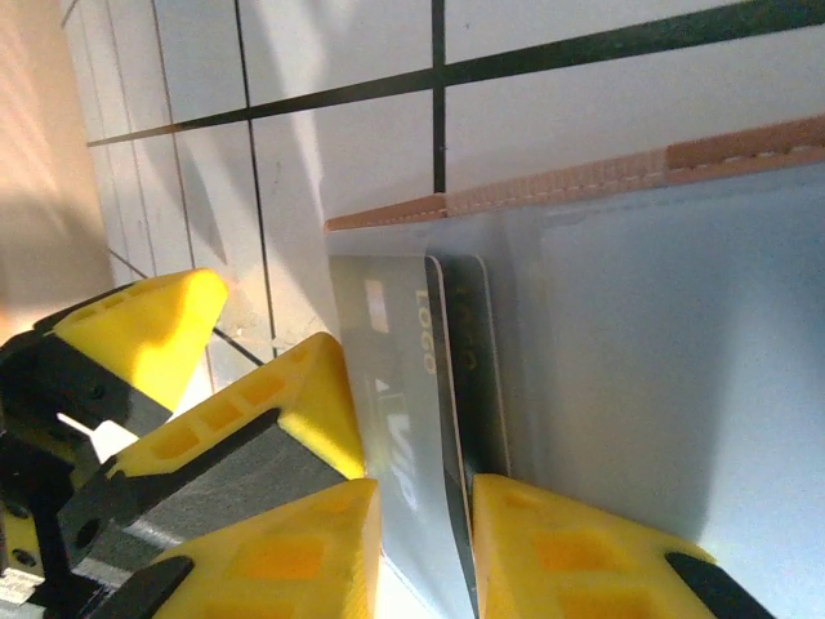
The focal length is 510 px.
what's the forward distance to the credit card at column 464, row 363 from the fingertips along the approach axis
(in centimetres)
The fingertips would come level with the credit card at column 464, row 363 after a forward move of 1.1 centimetres.
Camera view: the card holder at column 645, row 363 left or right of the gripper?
Measured against the claw, the card holder at column 645, row 363 lies right.
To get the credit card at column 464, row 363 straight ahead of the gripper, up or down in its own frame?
To aim directly at the credit card at column 464, row 363, the end effector must shift, in its own frame, up.
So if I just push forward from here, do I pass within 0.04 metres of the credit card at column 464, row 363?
Yes.
